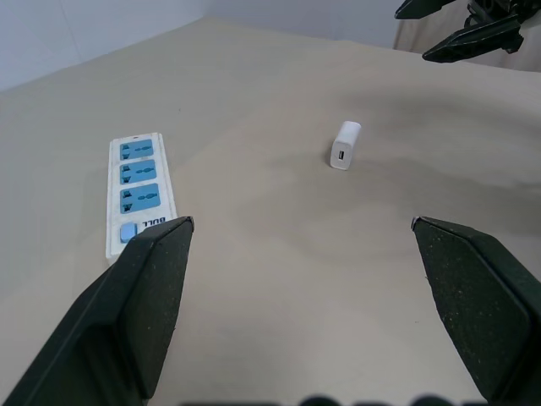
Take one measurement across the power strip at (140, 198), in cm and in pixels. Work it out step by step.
Actual size ≈ 5.6 cm
Endpoints: (108, 198), (173, 199)
Size in pixels = sqrt((173 - 108)^2 + (199 - 198)^2) = 65 px
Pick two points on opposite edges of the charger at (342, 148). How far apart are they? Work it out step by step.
Actual size ≈ 5.4 cm
Endpoints: (337, 169), (350, 121)
Size in pixels = sqrt((350 - 337)^2 + (169 - 121)^2) = 50 px
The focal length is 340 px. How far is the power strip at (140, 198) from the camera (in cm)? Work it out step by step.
Distance = focal length * actual size / size in pixels = 340 * 5.6 / 65 = 29.3 cm
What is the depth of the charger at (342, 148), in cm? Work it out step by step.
Distance = focal length * actual size / size in pixels = 340 * 5.4 / 50 = 36.7 cm
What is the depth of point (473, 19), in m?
0.304
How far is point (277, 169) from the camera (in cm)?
36.2
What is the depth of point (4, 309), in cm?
23.6
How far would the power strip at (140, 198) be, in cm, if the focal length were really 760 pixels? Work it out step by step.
Distance = focal length * actual size / size in pixels = 760 * 5.6 / 65 = 65.5 cm
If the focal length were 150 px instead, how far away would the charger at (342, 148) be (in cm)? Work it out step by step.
Distance = focal length * actual size / size in pixels = 150 * 5.4 / 50 = 16.2 cm
